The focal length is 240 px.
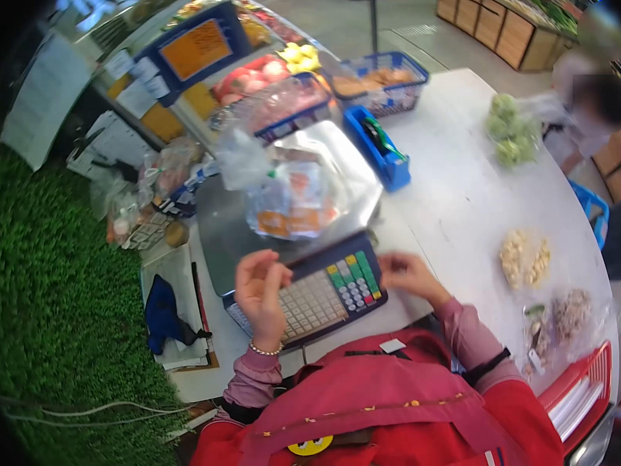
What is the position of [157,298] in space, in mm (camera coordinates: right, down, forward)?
(-456, 183, 579)

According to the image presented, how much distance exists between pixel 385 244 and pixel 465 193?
26.0cm

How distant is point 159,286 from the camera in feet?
1.938

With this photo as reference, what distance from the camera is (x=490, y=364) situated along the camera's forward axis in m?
0.264

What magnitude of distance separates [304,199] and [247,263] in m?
0.123

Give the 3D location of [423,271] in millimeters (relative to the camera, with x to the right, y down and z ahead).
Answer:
(207, 70, 400)

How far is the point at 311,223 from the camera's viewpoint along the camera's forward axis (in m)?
0.364

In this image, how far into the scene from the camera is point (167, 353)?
1.742 ft

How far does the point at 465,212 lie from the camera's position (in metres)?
0.495

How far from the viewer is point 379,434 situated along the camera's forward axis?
0.459ft

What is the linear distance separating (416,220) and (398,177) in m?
0.106

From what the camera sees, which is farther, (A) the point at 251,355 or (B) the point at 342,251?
(B) the point at 342,251

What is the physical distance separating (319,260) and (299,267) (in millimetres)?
36

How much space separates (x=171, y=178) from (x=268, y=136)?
262mm

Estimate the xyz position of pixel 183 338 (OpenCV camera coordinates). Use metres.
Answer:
(-0.344, 0.273, 0.525)

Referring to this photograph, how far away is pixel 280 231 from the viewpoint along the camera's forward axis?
38.1 cm

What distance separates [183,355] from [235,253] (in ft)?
1.208

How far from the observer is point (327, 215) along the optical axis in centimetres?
37.6

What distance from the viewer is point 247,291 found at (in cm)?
30.6
